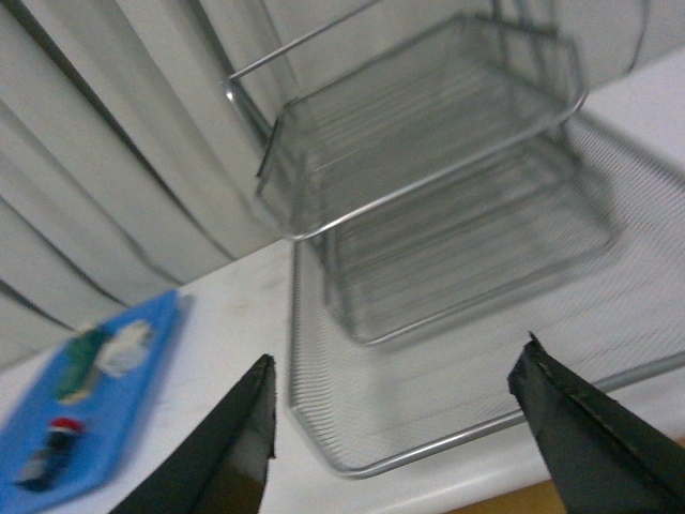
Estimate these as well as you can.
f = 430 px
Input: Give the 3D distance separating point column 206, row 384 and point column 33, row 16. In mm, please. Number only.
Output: 472
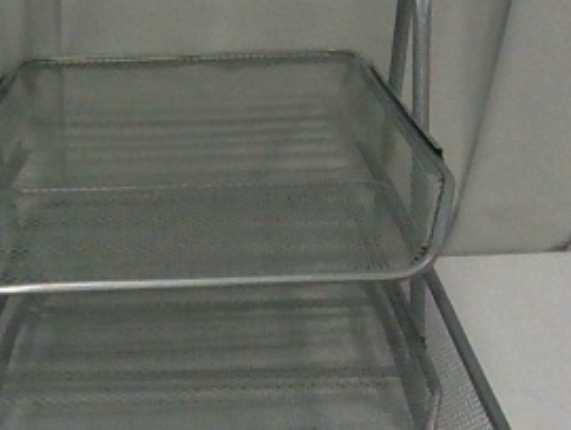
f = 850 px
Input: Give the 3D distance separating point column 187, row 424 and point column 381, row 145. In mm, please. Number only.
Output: 231
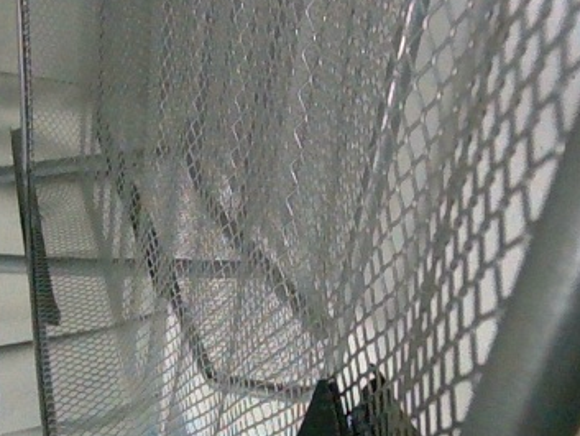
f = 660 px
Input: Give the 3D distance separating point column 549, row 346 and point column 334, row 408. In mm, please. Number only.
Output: 36
